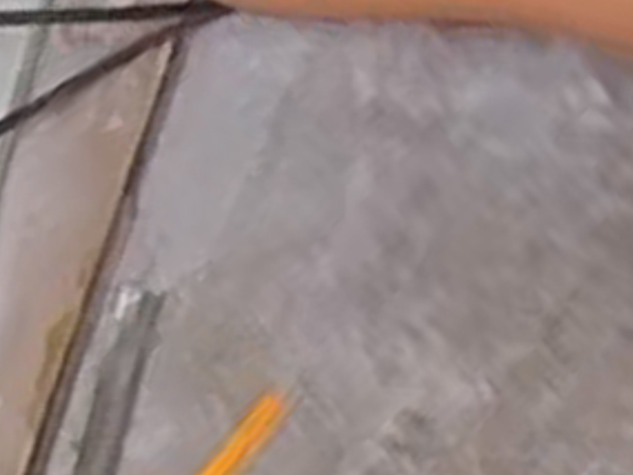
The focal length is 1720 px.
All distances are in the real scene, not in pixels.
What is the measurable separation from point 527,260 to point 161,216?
0.528ft

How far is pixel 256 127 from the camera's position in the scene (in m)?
0.777

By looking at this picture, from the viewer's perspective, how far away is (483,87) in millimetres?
777

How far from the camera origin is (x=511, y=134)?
2.496ft

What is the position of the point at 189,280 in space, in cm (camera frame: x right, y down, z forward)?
(-5.3, 1.8, 73.4)

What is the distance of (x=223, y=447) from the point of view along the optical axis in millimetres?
688

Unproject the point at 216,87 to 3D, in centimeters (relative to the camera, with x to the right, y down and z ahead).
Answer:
(-4.5, -6.8, 79.0)

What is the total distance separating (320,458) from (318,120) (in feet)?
0.550

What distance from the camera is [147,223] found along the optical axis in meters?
0.751

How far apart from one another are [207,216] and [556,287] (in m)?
0.157

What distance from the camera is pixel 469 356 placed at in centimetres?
69.8

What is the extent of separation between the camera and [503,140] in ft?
2.495

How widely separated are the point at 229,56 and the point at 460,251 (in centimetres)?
15.1

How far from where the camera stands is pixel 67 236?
2.449 ft

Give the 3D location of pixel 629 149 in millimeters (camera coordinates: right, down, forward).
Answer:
(135, -38, 734)

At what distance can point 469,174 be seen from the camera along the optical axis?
753 mm
